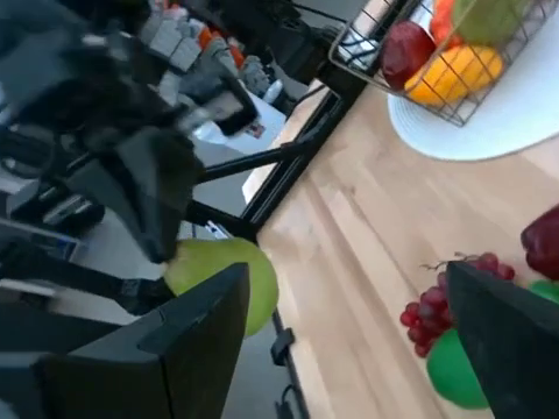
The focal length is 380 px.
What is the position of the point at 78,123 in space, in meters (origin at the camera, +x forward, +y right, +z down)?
(0.257, -0.130, -0.056)

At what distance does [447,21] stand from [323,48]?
8.08 inches

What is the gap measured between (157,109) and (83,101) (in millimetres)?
47

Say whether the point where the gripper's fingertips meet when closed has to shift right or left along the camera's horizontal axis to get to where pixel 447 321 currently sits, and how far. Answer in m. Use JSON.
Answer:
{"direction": "right", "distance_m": 0.143}

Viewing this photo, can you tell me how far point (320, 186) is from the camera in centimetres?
67.0

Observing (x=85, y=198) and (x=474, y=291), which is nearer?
(x=474, y=291)

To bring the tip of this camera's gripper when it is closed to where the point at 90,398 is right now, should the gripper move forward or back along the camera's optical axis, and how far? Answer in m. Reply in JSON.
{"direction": "back", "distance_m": 0.063}

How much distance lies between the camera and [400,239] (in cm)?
48.0

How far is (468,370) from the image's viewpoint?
297 mm

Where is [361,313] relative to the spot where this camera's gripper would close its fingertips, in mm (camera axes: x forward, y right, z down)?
(382, 90, 119)

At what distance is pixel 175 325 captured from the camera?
6.9 centimetres

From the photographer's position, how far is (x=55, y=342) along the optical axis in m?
2.07

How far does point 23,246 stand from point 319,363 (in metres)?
0.54

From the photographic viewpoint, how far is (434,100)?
446 mm

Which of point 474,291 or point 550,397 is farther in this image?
point 474,291

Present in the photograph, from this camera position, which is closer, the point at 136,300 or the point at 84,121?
the point at 84,121

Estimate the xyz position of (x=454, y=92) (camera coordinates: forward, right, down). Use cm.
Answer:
(43.0, 20.8, -13.9)

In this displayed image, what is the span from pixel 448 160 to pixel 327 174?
9.58 inches

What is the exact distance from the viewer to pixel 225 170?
0.69 meters

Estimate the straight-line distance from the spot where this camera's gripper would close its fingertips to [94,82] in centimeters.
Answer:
20.4

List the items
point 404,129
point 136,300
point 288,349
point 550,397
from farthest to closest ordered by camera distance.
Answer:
1. point 136,300
2. point 288,349
3. point 404,129
4. point 550,397

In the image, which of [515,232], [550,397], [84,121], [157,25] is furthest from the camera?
[157,25]

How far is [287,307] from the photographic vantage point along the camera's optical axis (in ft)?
2.07

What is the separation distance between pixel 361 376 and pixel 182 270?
0.31 metres

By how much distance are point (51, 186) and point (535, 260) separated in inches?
14.53

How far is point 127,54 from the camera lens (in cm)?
29.8

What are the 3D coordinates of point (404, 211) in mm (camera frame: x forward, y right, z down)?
(489, 167, 2)
